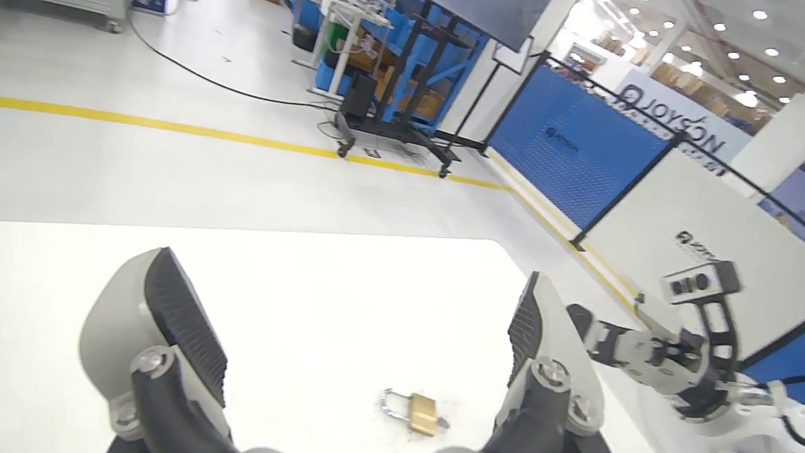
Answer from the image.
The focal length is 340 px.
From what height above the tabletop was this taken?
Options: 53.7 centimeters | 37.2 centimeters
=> 37.2 centimeters
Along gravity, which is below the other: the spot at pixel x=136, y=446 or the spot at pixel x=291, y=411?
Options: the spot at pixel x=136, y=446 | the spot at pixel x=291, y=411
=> the spot at pixel x=291, y=411
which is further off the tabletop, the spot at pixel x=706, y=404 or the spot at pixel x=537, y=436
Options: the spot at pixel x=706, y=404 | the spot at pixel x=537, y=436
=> the spot at pixel x=537, y=436
